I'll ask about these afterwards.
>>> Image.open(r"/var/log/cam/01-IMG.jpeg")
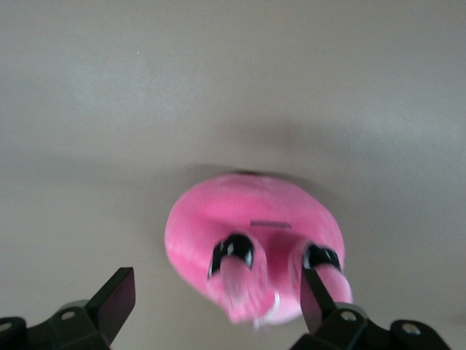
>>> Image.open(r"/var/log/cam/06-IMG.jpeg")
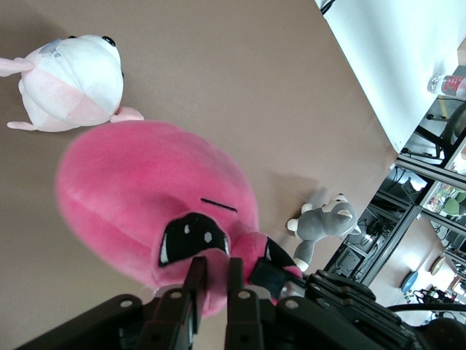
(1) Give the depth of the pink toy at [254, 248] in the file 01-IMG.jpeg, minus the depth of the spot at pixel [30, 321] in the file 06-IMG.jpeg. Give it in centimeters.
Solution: -32.5 centimeters.
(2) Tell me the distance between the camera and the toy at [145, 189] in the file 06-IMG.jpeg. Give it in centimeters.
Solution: 19.2 centimeters.
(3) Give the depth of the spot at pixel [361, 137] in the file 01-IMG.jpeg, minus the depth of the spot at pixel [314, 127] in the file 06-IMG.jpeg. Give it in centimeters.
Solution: -45.2 centimeters.
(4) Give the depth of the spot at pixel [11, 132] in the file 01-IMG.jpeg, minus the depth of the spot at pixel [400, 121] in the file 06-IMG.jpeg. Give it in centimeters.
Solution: -73.0 centimeters.
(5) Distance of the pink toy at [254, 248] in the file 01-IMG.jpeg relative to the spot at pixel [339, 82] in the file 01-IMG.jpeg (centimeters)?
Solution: 23.9 centimeters.
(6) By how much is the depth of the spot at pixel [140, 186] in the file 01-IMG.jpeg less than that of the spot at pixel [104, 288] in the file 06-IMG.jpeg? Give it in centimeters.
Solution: 23.7 centimeters.
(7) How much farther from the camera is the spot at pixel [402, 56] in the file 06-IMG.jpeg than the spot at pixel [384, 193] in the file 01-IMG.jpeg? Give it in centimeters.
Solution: 54.0 centimeters.
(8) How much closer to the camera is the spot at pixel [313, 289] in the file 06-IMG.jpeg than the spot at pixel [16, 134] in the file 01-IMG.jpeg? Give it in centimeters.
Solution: 11.3 centimeters.
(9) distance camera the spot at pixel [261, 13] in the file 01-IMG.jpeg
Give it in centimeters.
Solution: 32.1 centimeters.
